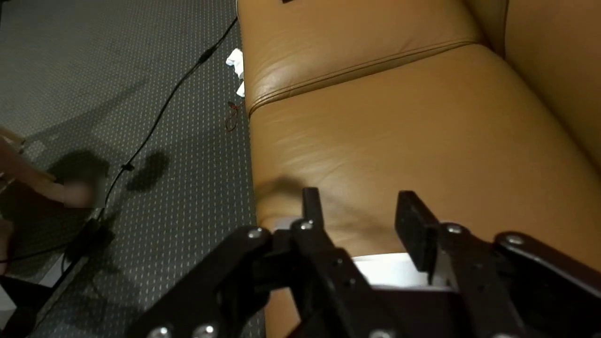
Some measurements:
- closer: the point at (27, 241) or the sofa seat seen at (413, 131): sofa seat seen at (413, 131)
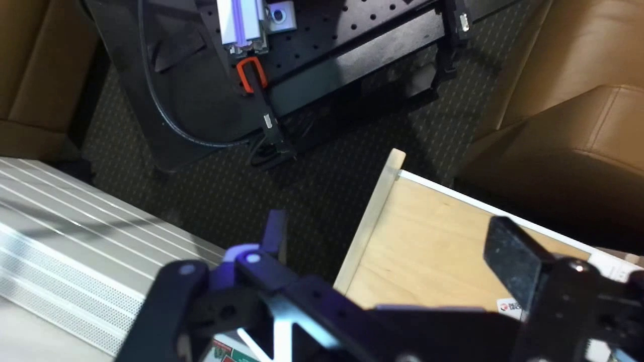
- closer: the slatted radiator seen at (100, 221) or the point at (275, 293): point at (275, 293)
